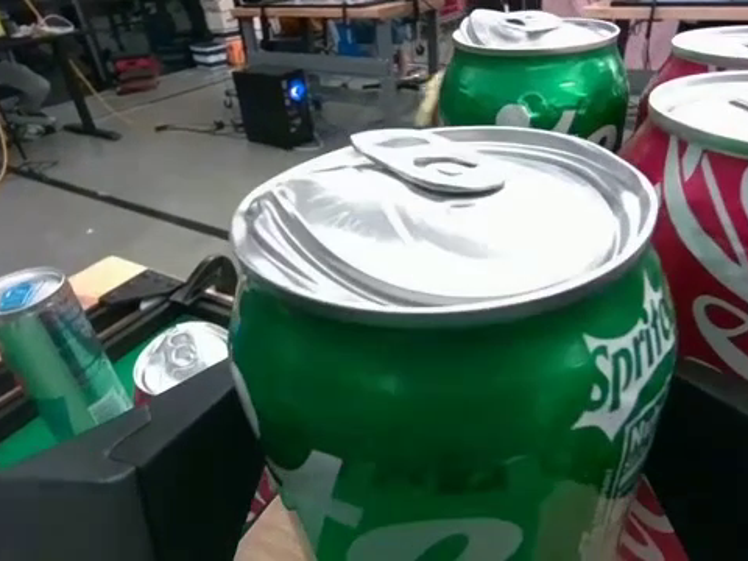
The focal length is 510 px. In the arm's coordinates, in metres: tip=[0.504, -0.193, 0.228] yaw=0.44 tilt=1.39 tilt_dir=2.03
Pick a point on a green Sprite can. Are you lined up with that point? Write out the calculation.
Green Sprite can: pixel (451, 343)
Spot straight below the gripper: (458, 361)
Gap right in the image ≈ -0.002 m
Gap up in the image ≈ -0.039 m, after correcting for the viewing angle (in raw pixels, the point is above the landing spot)
Image right, in the arm's axes = (cos(yaw), sin(yaw)) = (cos(0.44), sin(0.44)) = (0.905, 0.426)
Image up, in the arm's axes = (-sin(yaw), cos(yaw)) = (-0.426, 0.905)
Move = gap right × image right + gap up × image up = -0.002 × (0.905, 0.426) + (-0.039) × (-0.426, 0.905) = (0.015, -0.036) m
Target = tip + move = (0.504, -0.193) + (0.015, -0.036) = (0.519, -0.229) m
Distance to move = √(0.015² + (-0.036)²) = 0.039 m
Lined up (within 0.02 m)? 0.039 ≥ 0.02, so no
